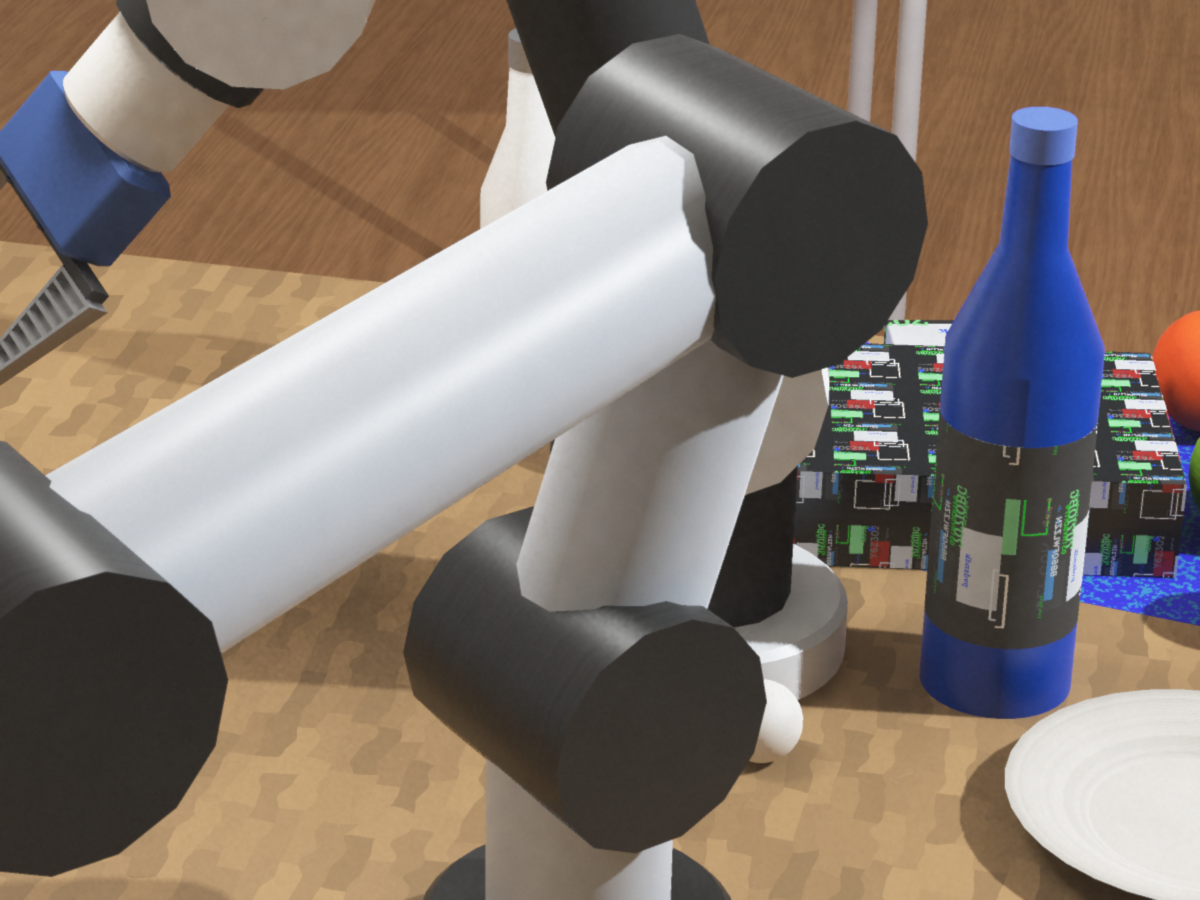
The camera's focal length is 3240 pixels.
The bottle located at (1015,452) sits 5 feet from the camera.
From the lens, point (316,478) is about 4 feet away.
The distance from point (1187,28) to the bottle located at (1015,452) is 10 feet.
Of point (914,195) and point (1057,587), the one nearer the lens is point (914,195).
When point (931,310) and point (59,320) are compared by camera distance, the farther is point (931,310).
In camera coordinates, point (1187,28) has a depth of 15 feet.
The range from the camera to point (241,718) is 5 feet.
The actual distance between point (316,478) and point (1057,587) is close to 2 feet.
